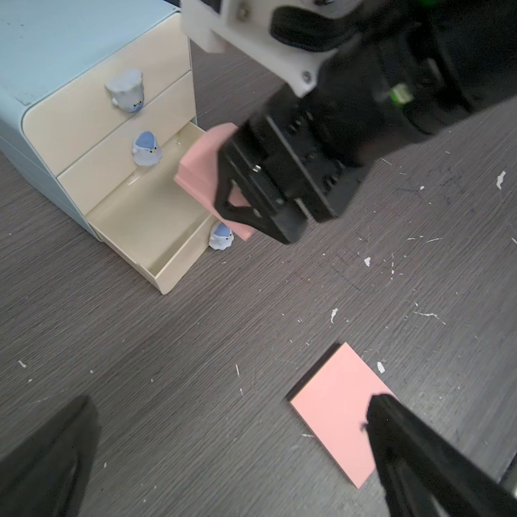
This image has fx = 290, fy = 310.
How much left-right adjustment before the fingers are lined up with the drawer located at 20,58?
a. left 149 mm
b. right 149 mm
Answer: a.
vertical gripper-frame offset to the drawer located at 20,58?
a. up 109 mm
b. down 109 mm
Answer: a.
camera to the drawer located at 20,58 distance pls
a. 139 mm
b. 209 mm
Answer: b.
